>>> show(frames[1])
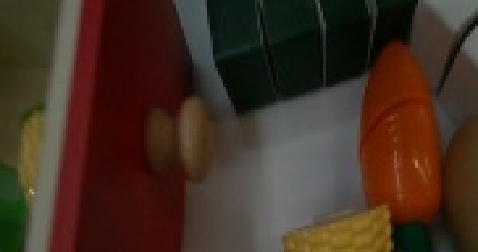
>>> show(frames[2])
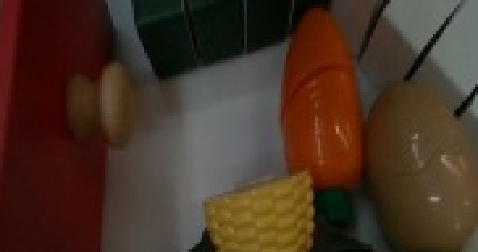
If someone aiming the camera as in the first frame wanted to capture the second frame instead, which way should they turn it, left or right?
right
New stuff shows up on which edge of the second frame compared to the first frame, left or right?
right
